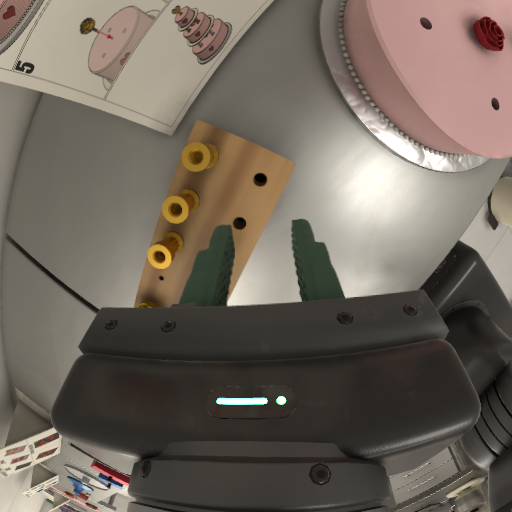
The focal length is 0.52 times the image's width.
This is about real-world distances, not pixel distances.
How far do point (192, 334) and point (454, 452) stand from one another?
1804 millimetres

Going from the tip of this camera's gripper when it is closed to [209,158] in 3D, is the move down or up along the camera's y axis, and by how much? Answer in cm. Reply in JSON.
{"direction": "up", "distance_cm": 6.5}

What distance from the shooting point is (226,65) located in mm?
234

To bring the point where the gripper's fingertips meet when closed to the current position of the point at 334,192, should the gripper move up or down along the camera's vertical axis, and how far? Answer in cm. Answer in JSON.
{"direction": "up", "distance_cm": 5.9}

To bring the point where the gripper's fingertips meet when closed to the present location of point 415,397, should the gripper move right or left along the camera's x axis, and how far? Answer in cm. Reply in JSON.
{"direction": "right", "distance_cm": 3.1}

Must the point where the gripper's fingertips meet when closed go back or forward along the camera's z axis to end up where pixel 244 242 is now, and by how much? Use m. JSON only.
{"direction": "forward", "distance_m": 0.106}

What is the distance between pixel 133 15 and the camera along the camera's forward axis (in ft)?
0.431

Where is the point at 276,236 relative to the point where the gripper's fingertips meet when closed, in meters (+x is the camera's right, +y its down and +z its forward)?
(0.020, -0.010, 0.142)

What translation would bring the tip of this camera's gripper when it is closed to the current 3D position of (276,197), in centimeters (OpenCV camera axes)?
(1.6, -4.4, 8.8)

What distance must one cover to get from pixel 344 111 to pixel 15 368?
904 mm

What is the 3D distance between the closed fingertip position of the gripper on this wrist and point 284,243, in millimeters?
148

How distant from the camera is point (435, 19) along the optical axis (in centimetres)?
12.7

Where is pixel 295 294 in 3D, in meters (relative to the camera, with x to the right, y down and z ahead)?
(0.050, 0.049, 0.334)

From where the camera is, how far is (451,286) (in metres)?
0.321

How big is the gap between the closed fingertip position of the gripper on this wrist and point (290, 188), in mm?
140

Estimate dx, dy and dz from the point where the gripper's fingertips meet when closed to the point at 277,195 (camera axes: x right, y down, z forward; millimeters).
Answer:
(17, -46, 87)

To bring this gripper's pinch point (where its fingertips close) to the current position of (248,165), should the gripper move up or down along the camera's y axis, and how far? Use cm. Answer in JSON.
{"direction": "up", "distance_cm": 7.3}

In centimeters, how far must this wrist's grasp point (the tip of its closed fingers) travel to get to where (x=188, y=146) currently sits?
10.1

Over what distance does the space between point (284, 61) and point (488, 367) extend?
451 mm

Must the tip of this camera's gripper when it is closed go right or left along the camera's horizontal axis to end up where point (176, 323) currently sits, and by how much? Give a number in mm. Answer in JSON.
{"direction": "left", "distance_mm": 27}
